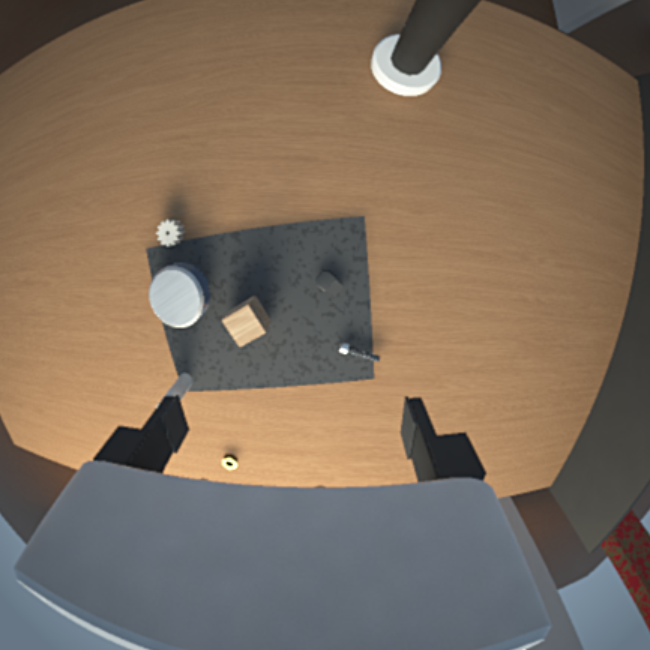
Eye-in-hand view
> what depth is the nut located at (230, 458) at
~512 millimeters
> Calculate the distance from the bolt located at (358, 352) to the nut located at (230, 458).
~306 millimeters
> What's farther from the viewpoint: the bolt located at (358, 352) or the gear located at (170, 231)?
the bolt
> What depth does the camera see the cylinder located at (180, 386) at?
~431 millimeters
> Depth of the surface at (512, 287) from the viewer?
~413 millimeters
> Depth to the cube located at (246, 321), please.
~387 millimeters
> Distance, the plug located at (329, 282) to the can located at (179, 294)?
~199 millimeters
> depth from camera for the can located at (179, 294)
~382 millimeters
